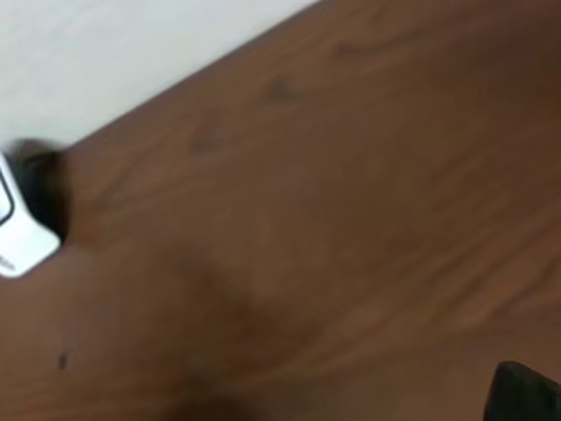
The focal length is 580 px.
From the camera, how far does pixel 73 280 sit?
60.2 centimetres

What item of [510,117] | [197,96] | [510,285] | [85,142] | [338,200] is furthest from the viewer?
[85,142]

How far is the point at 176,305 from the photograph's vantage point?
53.1cm

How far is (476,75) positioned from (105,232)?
388 millimetres

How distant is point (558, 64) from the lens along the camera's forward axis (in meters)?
0.458

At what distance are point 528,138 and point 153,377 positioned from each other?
36.3cm

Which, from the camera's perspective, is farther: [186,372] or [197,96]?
[197,96]

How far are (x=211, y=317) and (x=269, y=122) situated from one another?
19.3cm

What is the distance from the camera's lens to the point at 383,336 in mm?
439

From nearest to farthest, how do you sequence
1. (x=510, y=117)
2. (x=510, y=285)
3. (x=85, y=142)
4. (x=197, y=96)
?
(x=510, y=285), (x=510, y=117), (x=197, y=96), (x=85, y=142)

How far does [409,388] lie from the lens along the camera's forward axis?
419mm

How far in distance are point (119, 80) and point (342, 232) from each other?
0.308 metres

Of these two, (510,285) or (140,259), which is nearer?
(510,285)

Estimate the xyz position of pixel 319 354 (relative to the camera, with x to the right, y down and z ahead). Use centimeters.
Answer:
(2.8, 11.1, 45.4)

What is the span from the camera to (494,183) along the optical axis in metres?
0.446

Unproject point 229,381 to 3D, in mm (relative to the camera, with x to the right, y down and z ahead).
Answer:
(-44, 142, 479)

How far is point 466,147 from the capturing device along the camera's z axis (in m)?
0.465

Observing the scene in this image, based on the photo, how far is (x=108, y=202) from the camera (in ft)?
2.040

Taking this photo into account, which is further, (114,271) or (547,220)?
(114,271)

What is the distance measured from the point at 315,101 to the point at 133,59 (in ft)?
0.669

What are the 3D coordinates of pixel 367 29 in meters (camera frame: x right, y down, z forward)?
(0.078, -0.168, 0.549)

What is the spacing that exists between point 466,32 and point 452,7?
3.1cm

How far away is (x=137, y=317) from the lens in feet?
1.790
